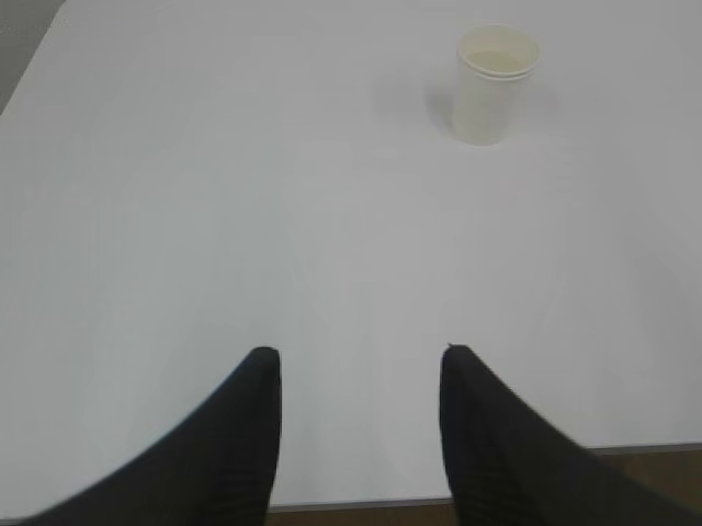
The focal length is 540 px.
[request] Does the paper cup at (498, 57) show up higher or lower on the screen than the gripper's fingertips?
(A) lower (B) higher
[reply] B
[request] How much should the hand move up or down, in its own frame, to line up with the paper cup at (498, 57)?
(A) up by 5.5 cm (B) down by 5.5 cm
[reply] A
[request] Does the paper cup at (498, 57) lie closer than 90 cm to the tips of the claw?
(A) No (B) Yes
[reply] B
